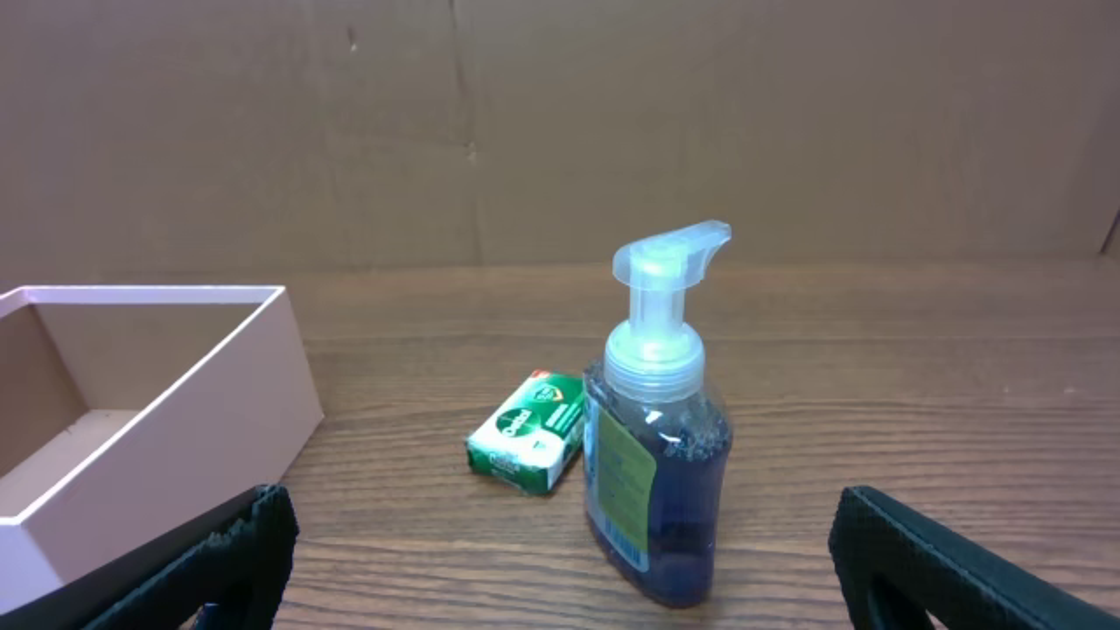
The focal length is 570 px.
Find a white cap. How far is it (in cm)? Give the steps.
Position in the image: (655, 347)
Edges: (643, 402), (675, 232)
Apparent size = √((675 − 643)² + (402 − 232)²) = 173 px
True size ≈ 6.9 cm
Distance from the camera = focal length × true size / apparent size = 570 × 6.9 / 173 = 22.7 cm
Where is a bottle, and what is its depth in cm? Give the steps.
Position in the image: (655, 429)
Edges: (587, 413), (725, 413)
Apparent size = 725 − 587 = 138 px
True size ≈ 6.0 cm
Distance from the camera = focal length × true size / apparent size = 570 × 6.0 / 138 = 24.8 cm
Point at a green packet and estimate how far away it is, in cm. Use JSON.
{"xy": [527, 440], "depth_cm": 33.5}
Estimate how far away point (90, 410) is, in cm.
41.5
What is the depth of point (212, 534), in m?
0.075
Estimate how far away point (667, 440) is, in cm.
22.6
